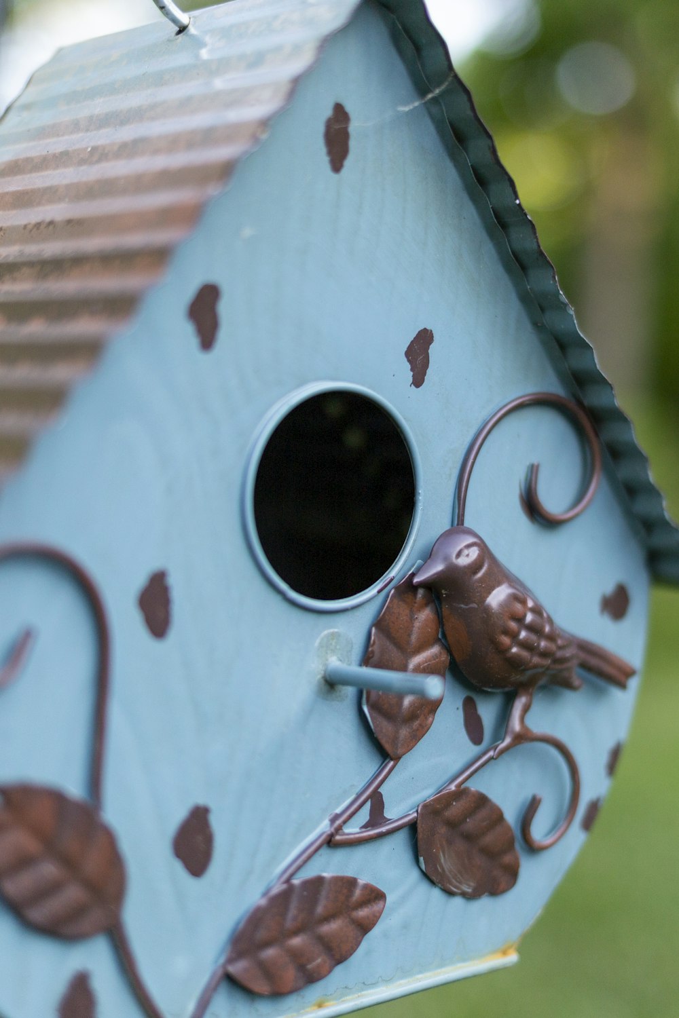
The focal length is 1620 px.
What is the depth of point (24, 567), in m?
0.272
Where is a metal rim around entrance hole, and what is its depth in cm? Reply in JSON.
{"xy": [252, 476], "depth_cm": 30.0}
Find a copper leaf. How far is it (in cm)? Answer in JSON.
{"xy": [404, 655], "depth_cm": 32.5}
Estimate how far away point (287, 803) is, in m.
0.313
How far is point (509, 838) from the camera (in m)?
0.353
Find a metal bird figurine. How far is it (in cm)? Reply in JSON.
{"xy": [505, 622], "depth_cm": 33.1}
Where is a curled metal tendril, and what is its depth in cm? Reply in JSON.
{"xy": [563, 750], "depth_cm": 36.3}
